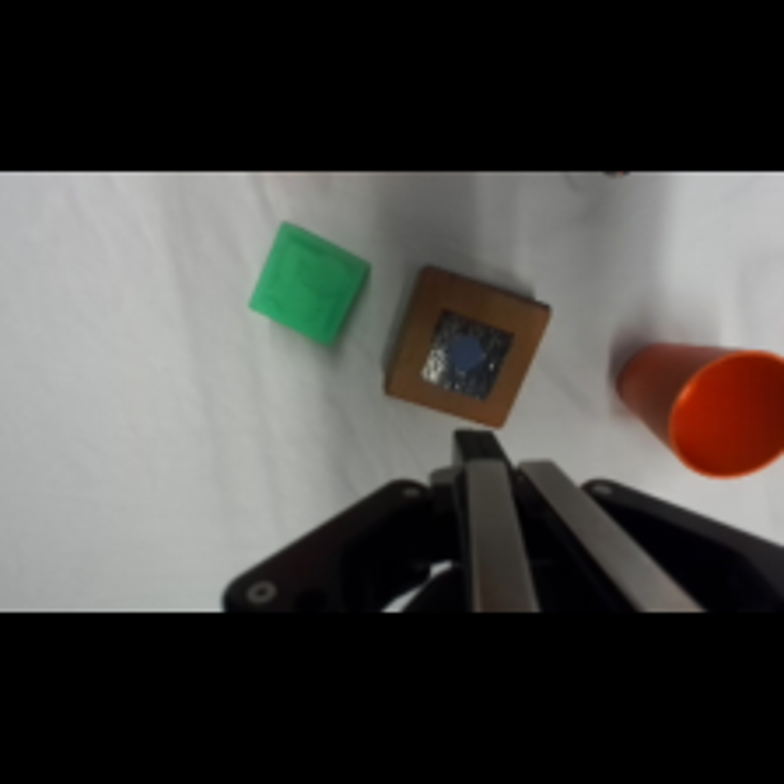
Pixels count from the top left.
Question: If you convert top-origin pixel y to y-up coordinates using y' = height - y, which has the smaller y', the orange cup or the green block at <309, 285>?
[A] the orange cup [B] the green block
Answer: [A]

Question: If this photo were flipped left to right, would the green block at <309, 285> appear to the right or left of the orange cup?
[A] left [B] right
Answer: [B]

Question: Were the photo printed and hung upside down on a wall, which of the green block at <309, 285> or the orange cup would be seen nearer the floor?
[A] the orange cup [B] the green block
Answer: [B]

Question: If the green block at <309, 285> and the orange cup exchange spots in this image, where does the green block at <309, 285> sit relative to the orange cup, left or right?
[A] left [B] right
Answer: [B]

